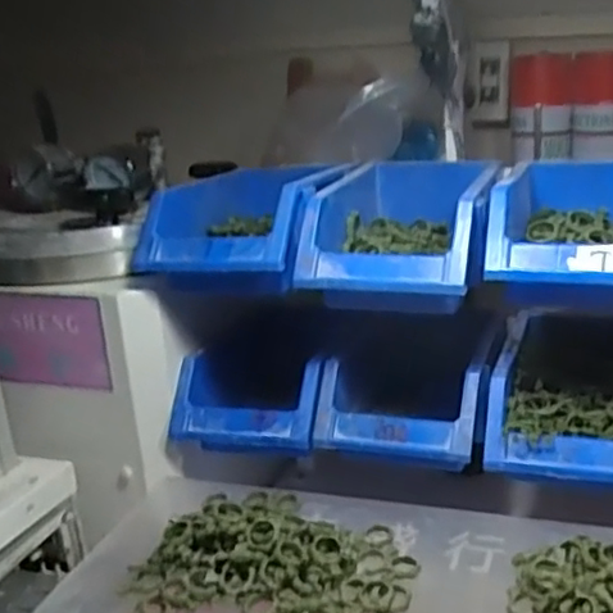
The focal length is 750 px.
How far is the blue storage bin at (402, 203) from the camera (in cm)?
58.6
